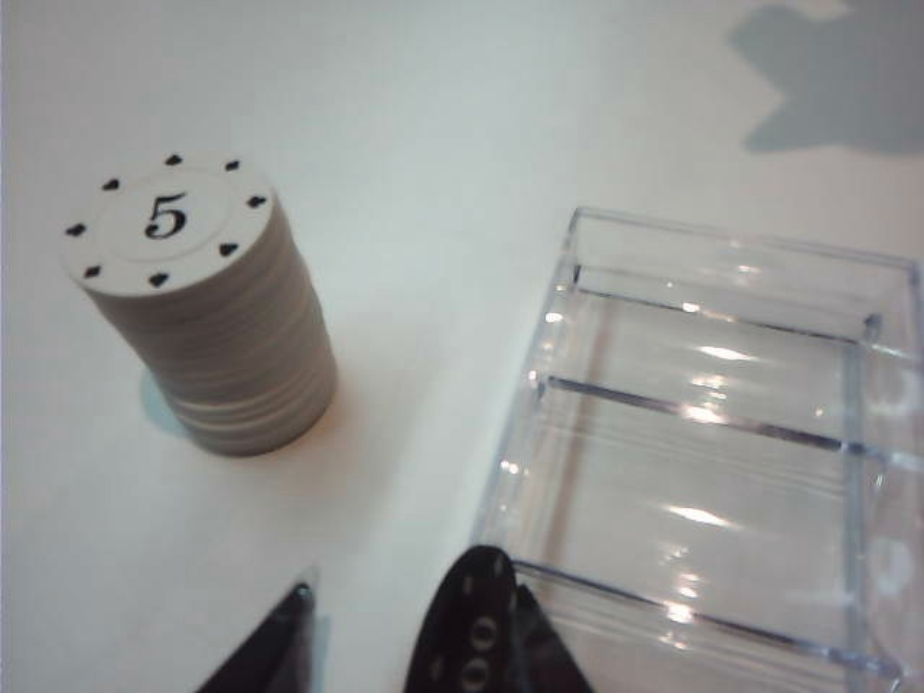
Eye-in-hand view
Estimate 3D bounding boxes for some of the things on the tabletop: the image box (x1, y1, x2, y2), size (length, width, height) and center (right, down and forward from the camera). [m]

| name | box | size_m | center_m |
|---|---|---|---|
| white poker chip stack | [64, 154, 336, 455] | [0.037, 0.036, 0.055] | [-0.049, -0.005, 0.140] |

